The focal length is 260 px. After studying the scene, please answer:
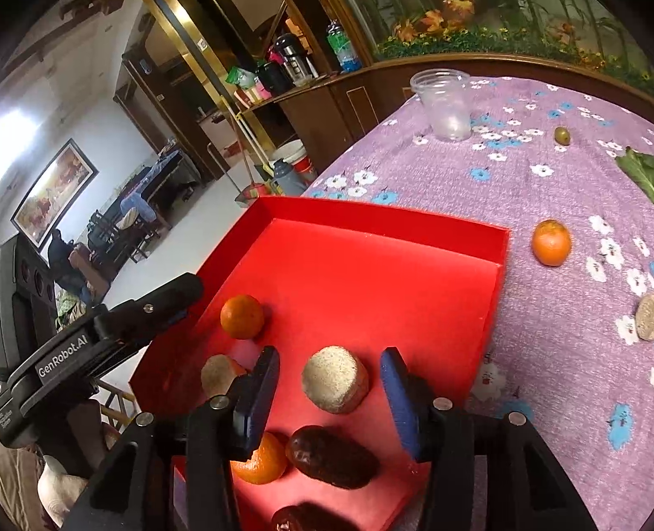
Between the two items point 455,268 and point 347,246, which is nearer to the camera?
point 455,268

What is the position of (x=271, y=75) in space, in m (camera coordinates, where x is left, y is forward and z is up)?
(0.332, 1.251, 1.161)

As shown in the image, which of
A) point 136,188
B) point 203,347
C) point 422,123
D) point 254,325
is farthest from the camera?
point 136,188

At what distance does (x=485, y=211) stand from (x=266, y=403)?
0.708 feet

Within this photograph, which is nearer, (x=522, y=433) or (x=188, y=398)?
(x=522, y=433)

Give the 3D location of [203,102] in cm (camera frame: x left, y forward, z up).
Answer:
(217.3, 361.1, 293.5)

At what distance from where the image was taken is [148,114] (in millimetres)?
3156

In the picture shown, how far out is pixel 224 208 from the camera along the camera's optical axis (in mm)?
2498

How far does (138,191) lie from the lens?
2.549 metres

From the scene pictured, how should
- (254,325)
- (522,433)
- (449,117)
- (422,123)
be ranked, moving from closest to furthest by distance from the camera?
(522,433), (254,325), (449,117), (422,123)

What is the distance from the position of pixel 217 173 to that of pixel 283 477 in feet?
12.629

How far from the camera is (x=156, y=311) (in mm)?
115

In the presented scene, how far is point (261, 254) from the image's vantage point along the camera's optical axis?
25.3cm

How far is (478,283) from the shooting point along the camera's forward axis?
0.506 ft

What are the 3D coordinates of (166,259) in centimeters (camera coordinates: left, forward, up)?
(173.9, 245.6, 8.8)

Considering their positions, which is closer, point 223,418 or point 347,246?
point 223,418

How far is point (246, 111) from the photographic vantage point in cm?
160.2

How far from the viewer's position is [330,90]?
116.2cm

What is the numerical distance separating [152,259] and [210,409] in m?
3.359

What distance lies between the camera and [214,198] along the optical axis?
286.4cm

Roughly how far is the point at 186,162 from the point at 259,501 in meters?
3.988

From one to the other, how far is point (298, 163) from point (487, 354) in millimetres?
1797

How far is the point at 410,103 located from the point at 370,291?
398 mm
